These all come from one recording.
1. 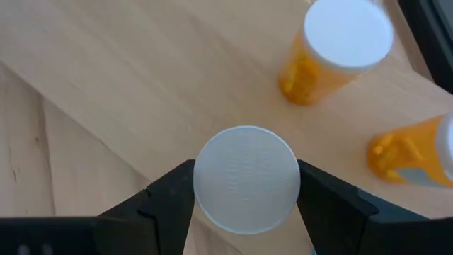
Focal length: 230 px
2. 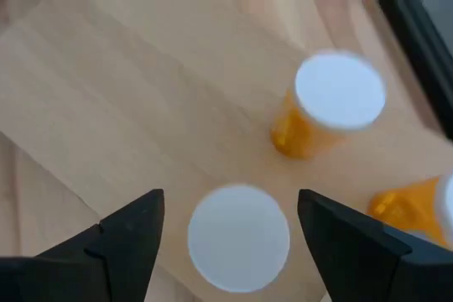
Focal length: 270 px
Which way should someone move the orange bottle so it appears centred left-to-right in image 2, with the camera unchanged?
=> left
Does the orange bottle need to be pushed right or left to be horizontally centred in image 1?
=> left
